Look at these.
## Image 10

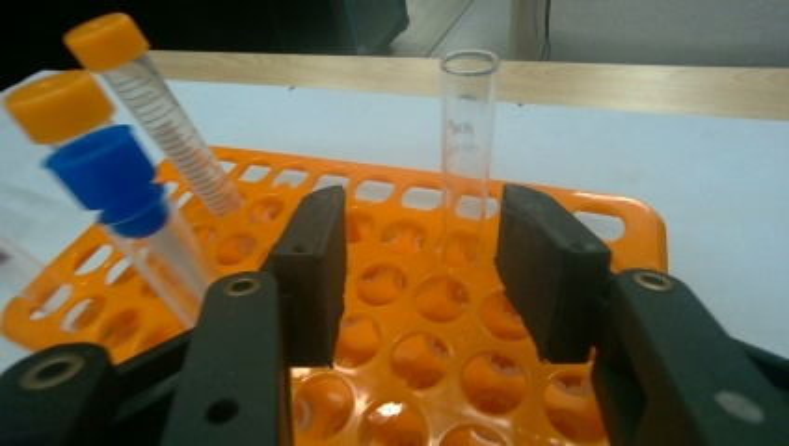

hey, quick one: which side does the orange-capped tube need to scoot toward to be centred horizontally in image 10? right
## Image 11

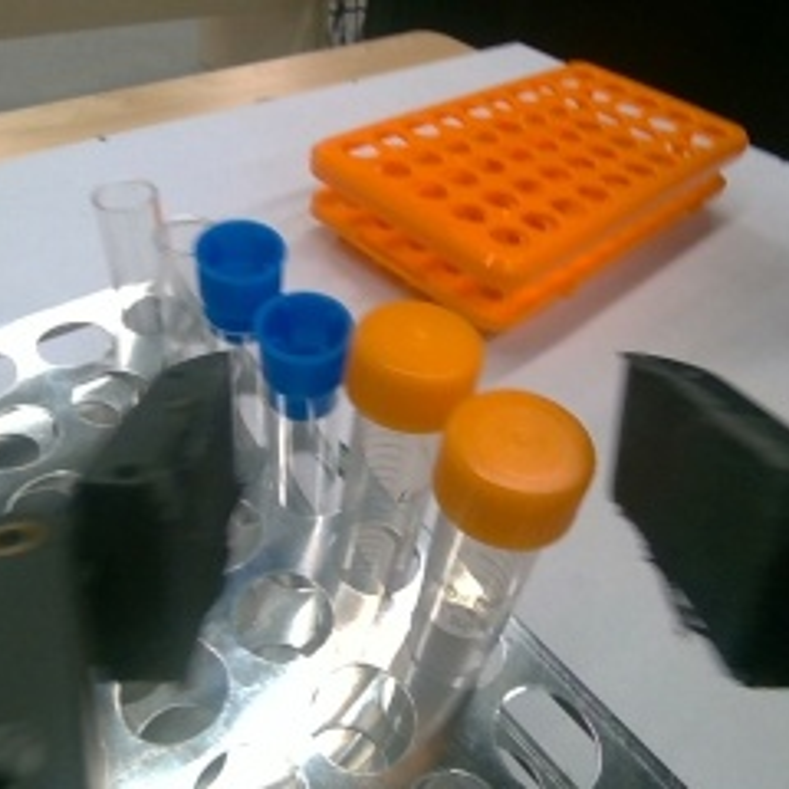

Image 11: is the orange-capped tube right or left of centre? right
